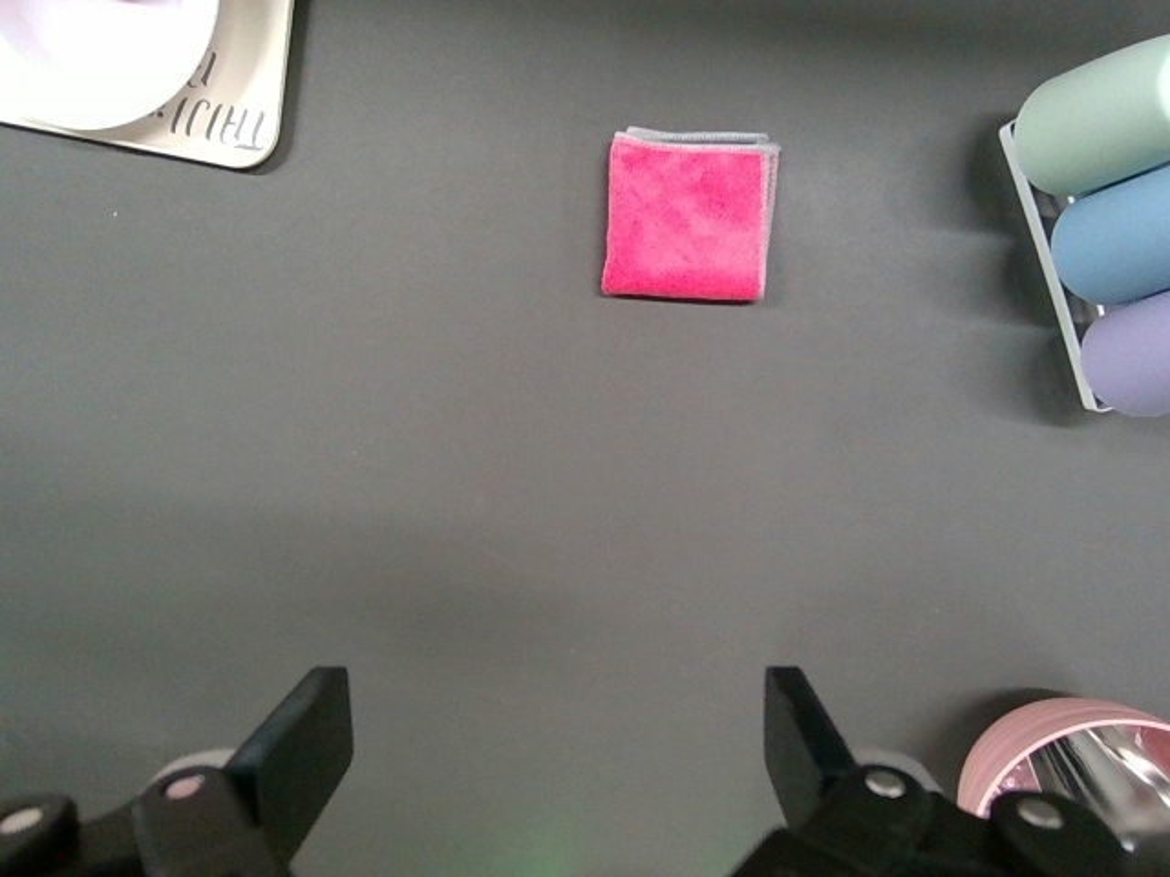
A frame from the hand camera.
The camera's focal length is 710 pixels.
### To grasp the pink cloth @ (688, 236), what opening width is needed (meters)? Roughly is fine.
about 0.12 m

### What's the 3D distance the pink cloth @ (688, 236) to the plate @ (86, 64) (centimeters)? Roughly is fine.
about 49 cm

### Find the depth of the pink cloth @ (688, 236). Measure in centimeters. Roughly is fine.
about 52 cm

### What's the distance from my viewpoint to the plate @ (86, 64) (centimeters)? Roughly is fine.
about 56 cm

